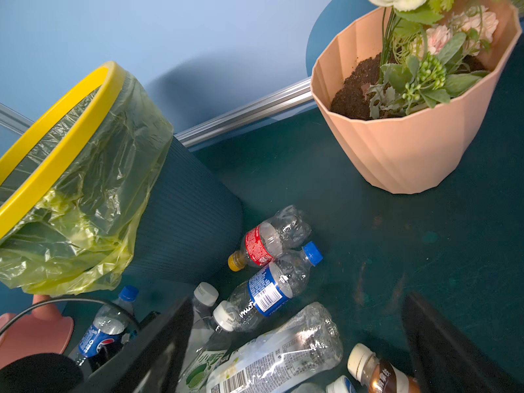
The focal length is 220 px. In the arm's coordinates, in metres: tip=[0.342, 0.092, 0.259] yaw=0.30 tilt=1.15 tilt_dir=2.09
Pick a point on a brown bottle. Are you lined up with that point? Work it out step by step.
Brown bottle: pixel (372, 371)
Going straight down, the gripper lands at: (374, 334)
Offset right in the image: about -0.005 m
Offset up in the image: about -0.032 m
Image right, in the arm's axes = (cos(yaw), sin(yaw)) = (cos(0.30), sin(0.30)) = (0.955, 0.296)
Image up, in the arm's axes = (-sin(yaw), cos(yaw)) = (-0.296, 0.955)
Move = offset right * image right + offset up * image up = -0.005 * (0.955, 0.296) + (-0.032) * (-0.296, 0.955) = (0.005, -0.032) m
Target = tip + move = (0.342, 0.092) + (0.005, -0.032) = (0.347, 0.060) m
Length of the move = sqrt(0.005^2 + (-0.032)^2) = 0.032 m
Lined up (within 0.02 m)? 0.032 >= 0.02, so no
